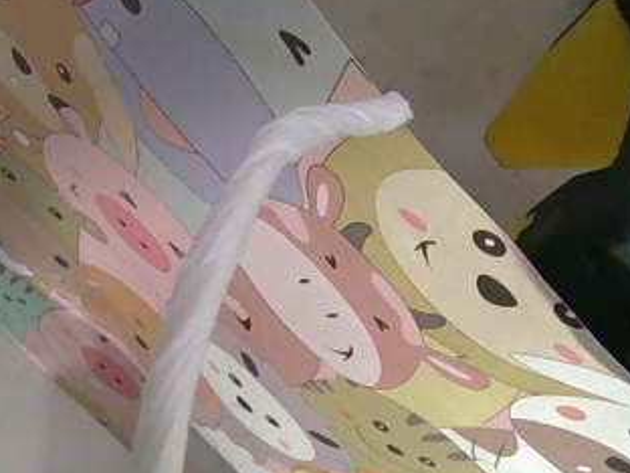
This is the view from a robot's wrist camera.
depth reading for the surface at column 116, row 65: 6 in
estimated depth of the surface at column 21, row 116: 7 in
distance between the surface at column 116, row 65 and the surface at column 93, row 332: 6 in
